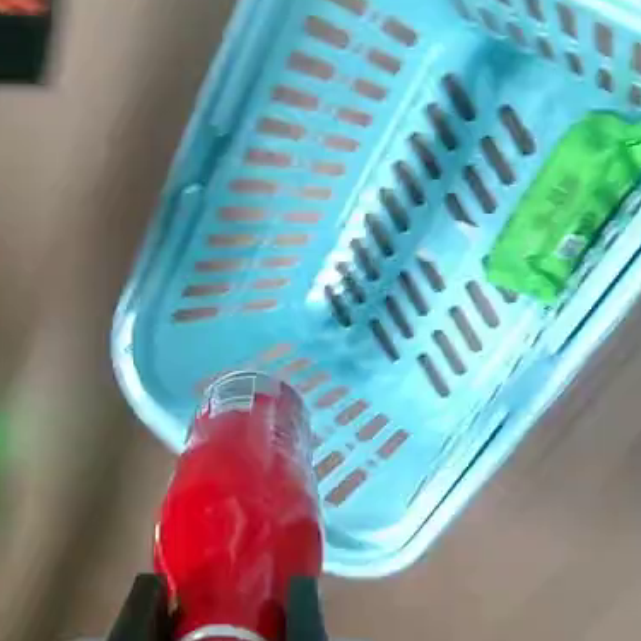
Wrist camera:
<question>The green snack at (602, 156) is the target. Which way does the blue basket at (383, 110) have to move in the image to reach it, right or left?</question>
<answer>right</answer>
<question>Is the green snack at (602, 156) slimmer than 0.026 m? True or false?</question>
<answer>false</answer>
